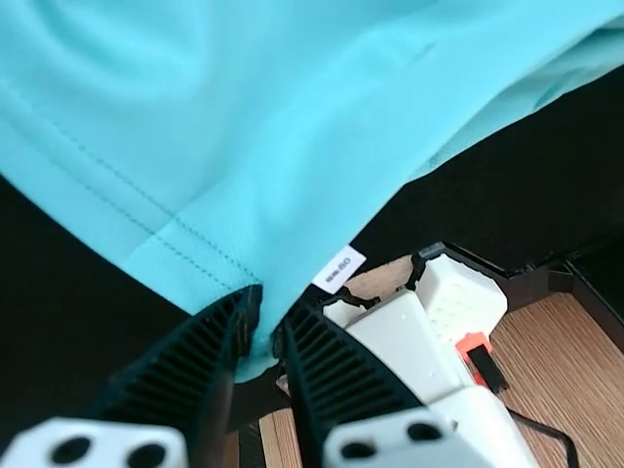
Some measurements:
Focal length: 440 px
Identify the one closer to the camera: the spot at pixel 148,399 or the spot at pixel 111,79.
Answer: the spot at pixel 148,399
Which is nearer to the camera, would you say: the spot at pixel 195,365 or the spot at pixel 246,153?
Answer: the spot at pixel 195,365
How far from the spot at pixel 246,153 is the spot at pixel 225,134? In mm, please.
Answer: 9 mm
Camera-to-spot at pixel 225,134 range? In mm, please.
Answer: 138 mm
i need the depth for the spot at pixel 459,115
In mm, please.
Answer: 132 mm
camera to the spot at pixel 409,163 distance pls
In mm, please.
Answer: 135 mm
